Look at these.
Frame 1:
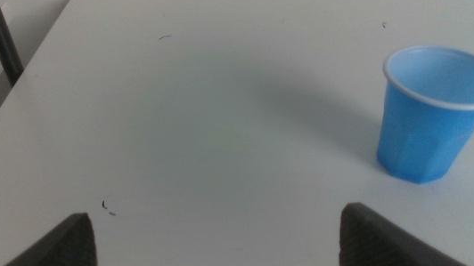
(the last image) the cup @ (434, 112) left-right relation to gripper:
right
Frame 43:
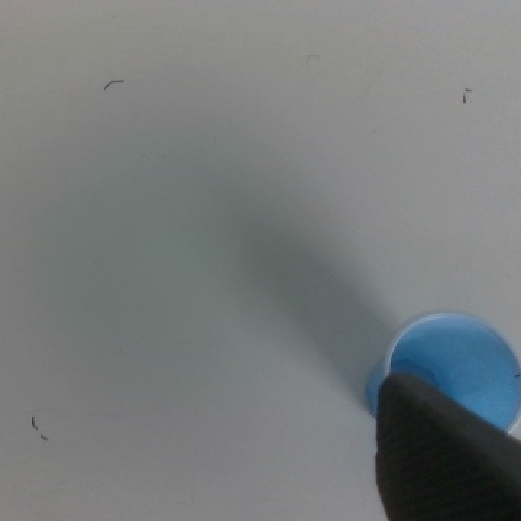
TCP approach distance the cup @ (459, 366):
21.2 cm
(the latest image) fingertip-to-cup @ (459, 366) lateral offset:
15.9 cm to the right
